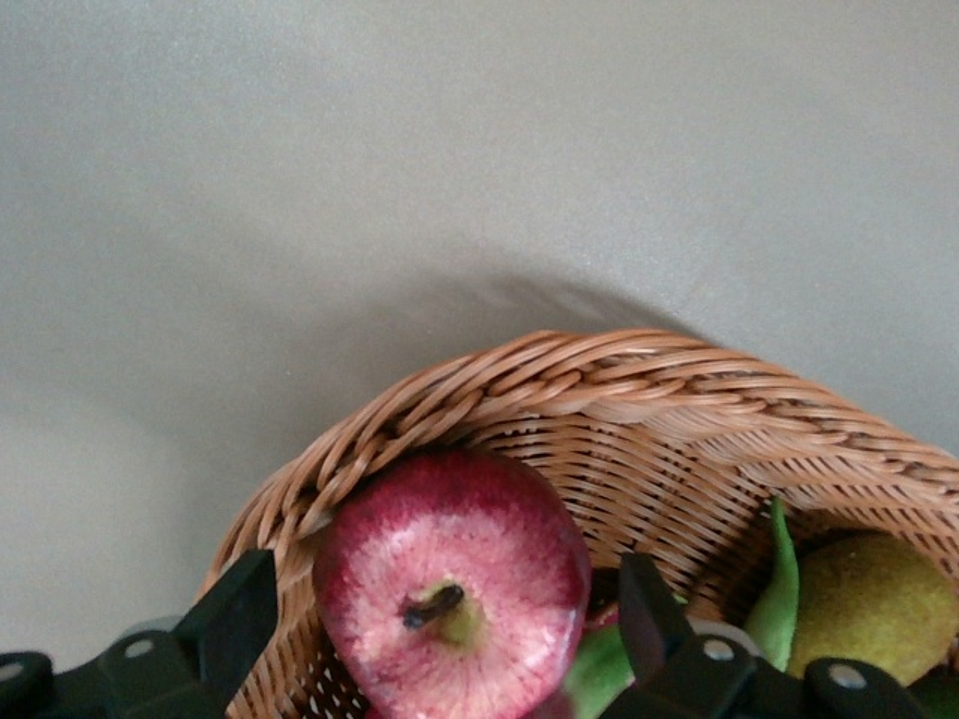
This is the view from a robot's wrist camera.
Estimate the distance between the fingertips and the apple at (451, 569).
26 millimeters
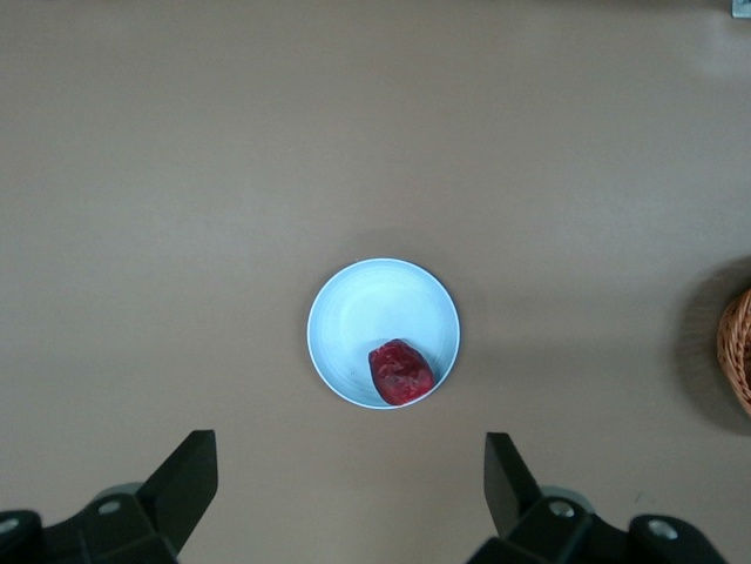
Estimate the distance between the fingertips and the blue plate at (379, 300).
447 millimeters
